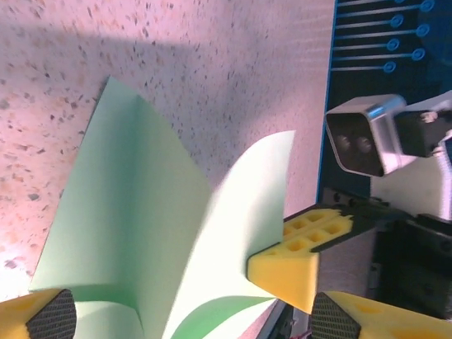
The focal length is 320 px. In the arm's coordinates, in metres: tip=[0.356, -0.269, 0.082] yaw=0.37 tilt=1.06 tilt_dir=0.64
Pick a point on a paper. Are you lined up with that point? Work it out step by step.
Paper: pixel (150, 252)
Spot straight below the gripper: (40, 251)
Offset right in the picture ≈ 0.047 m
Offset up in the picture ≈ -0.015 m
Picture right, in the arm's axes = (cos(yaw), sin(yaw)) = (cos(0.37), sin(0.37)) = (0.932, 0.362)
Picture up, in the arm's axes = (-sin(yaw), cos(yaw)) = (-0.362, 0.932)
Move = offset right · picture right + offset up · picture up = 0.047 · (0.932, 0.362) + (-0.015) · (-0.362, 0.932) = (0.049, 0.003) m
Goal = tip + move = (0.356, -0.269) + (0.049, 0.003) = (0.405, -0.266) m
Length of the move = √(0.049² + 0.003²) = 0.049 m
Lined up (within 0.02 m)? 0.049 ≥ 0.02, so no
